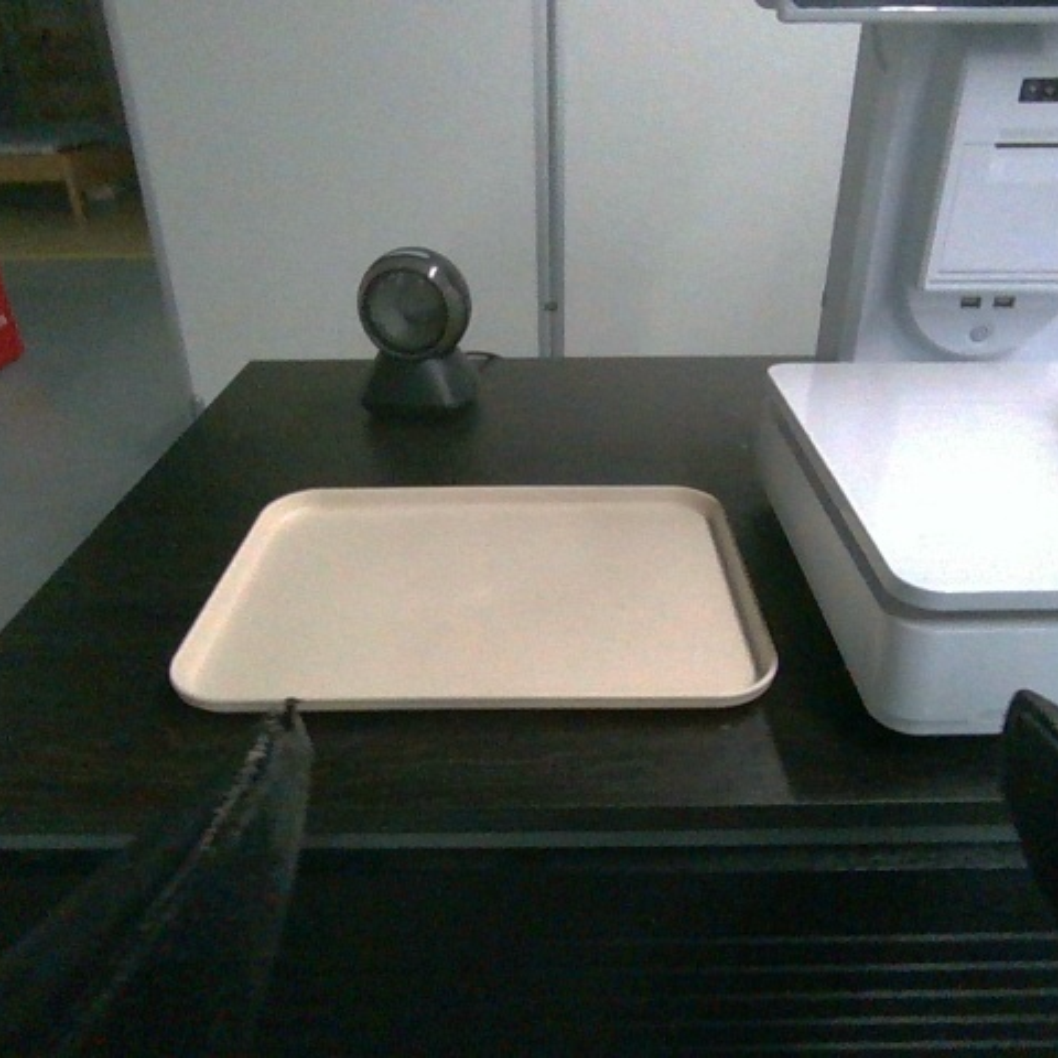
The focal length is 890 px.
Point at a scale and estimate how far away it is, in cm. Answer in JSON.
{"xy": [957, 252], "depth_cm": 59.9}
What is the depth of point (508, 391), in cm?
79.8
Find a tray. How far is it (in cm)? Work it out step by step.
Pixel: (360, 596)
Opposite edges: (207, 600), (751, 595)
Size in the image = √((751 - 207)² + (600 - 595)²) = 544 px
Physical size ≈ 30.4 cm
Depth = focal length × physical size / size in the image = 890 × 30.4 / 544 = 49.7 cm
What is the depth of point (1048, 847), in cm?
9.0
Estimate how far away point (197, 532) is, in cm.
58.8
